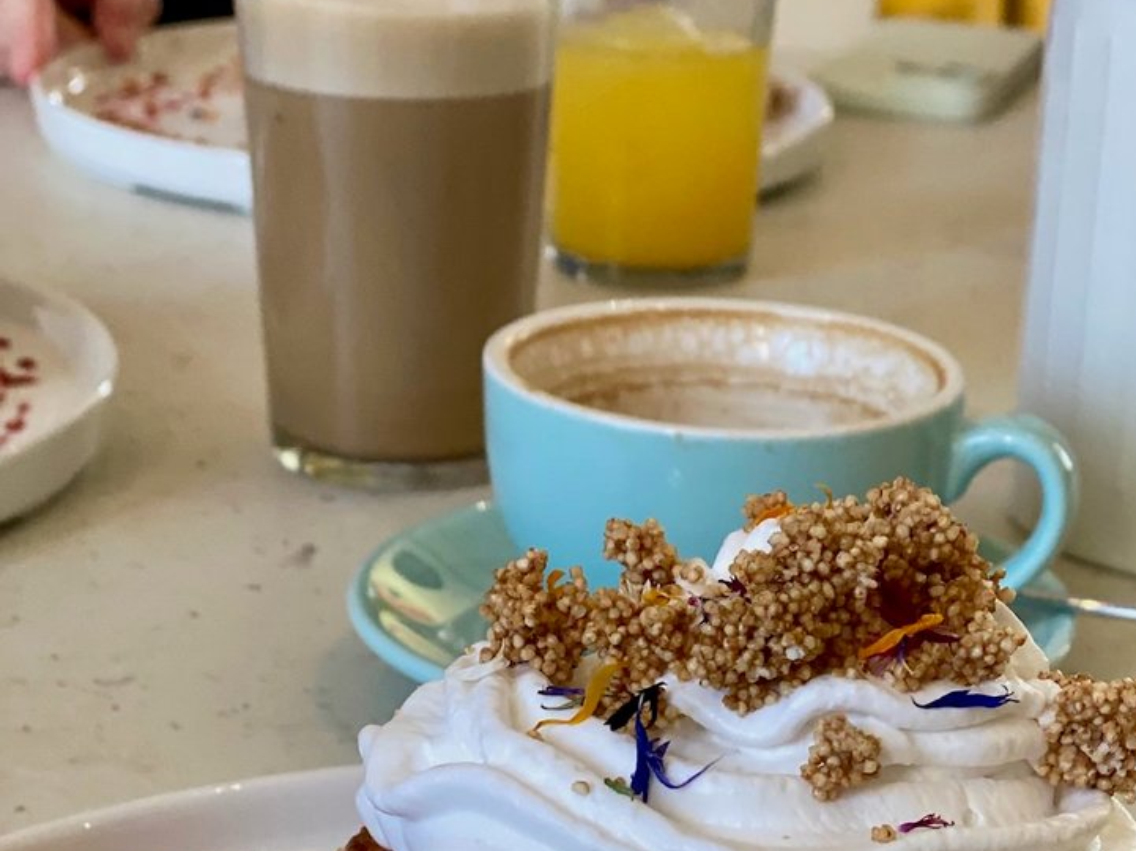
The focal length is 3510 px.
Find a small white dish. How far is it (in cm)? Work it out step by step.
Position in the image: (208, 115)
Edge pixels: (33, 109), (826, 134)
Size in the image = √((826 - 33)² + (134 - 109)²) = 793 px
Physical size ≈ 22.8 cm
Depth = focal length · physical size / size in the image = 3510 · 22.8 / 793 = 100.9 cm
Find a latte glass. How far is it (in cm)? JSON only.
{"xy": [389, 177], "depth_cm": 76.0}
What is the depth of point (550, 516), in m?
0.683
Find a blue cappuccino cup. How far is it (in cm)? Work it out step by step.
Position in the image: (735, 423)
Edge pixels: (484, 410), (1065, 446)
Size in the image = √((1065 - 484)² + (446 - 410)²) = 582 px
Physical size ≈ 11.5 cm
Depth = focal length · physical size / size in the image = 3510 · 11.5 / 582 = 69.4 cm
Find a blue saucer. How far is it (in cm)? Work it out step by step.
Position in the image: (456, 577)
Edge pixels: (347, 590), (1067, 613)
Size in the image = √((1067 - 347)² + (613 - 590)²) = 720 px
Physical size ≈ 14.2 cm
Depth = focal length · physical size / size in the image = 3510 · 14.2 / 720 = 69.2 cm
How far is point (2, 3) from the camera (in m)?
1.049
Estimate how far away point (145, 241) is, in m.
0.937
